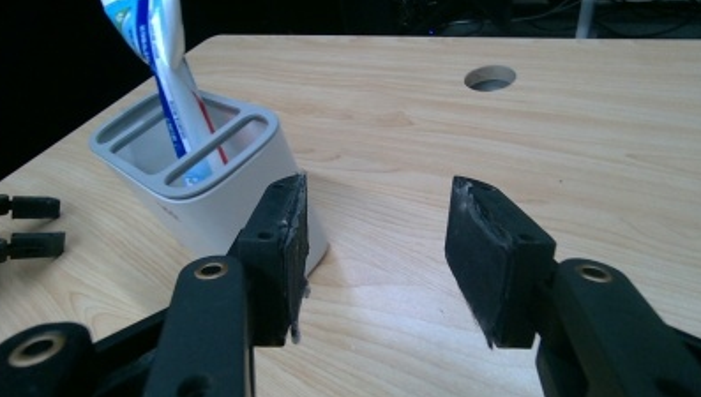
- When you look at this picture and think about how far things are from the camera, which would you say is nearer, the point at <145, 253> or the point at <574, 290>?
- the point at <574, 290>
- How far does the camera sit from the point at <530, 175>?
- Around 11.3 inches.
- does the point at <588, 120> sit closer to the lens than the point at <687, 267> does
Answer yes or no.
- No
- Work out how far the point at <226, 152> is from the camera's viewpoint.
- I'd estimate 8.9 inches.
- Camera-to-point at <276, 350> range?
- I'd say 9.6 inches.
